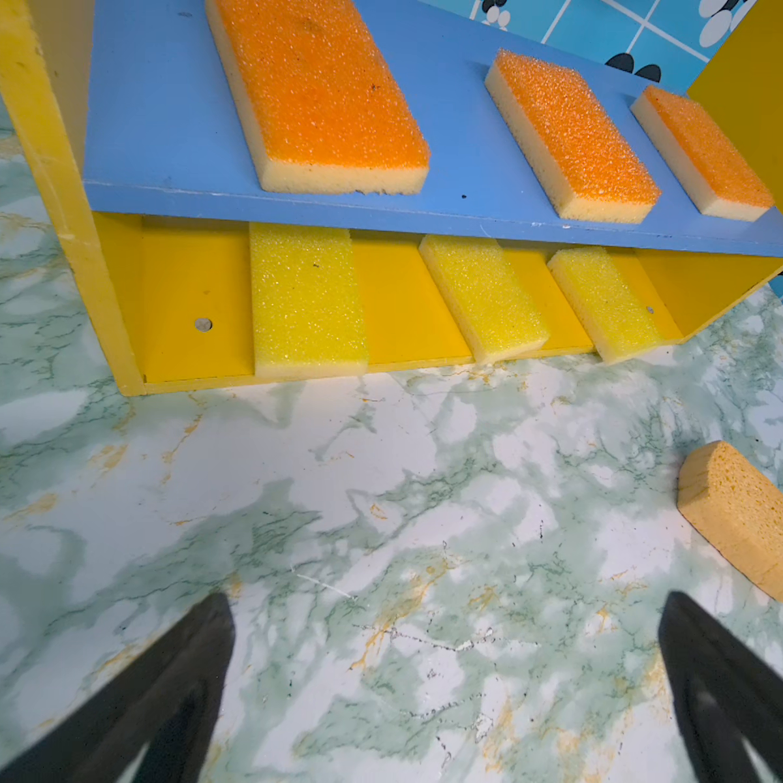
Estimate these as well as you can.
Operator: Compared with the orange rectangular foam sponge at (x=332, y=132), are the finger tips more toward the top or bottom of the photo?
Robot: Bottom
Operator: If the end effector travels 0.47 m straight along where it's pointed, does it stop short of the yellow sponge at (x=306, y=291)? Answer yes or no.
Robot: No
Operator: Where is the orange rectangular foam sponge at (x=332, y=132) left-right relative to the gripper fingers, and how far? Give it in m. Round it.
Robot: 0.04 m left
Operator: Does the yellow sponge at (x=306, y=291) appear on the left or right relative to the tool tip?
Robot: Left
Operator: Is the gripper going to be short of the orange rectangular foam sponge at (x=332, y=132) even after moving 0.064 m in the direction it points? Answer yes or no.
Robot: Yes
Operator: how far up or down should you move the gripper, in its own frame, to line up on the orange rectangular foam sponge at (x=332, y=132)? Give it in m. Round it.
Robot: 0.09 m up
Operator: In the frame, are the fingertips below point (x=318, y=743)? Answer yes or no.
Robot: No
